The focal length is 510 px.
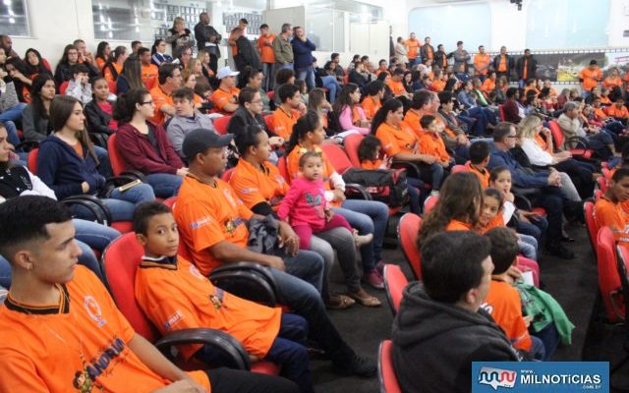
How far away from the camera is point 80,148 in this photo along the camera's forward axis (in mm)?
3328

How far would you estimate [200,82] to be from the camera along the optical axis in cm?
636

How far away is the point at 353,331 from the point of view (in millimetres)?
2951

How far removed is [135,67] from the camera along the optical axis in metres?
5.65

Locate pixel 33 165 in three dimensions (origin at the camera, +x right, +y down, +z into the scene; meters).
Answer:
(-1.78, -0.20, 3.23)

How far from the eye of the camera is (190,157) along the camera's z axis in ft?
8.42

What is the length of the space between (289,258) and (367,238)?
2.54 ft

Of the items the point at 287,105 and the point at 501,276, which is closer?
the point at 501,276

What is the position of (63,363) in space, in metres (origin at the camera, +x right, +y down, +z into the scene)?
(-0.69, 0.46, 1.39)

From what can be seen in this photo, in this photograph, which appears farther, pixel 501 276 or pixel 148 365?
pixel 501 276

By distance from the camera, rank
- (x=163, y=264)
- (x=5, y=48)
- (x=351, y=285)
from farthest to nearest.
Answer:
(x=5, y=48)
(x=351, y=285)
(x=163, y=264)

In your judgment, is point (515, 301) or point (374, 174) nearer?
point (515, 301)

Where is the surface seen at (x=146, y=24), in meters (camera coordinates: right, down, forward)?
(-3.09, -3.18, 9.37)

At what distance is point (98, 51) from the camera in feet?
25.5

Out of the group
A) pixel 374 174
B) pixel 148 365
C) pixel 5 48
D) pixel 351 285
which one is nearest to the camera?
pixel 148 365

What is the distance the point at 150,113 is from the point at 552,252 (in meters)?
3.43

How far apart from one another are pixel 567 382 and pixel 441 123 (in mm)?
4465

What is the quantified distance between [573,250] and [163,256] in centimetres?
374

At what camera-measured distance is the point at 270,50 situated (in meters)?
9.65

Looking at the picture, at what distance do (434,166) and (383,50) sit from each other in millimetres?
10309

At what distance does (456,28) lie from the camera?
1773 centimetres

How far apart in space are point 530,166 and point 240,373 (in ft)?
13.0

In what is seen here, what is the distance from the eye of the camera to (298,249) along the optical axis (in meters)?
2.79
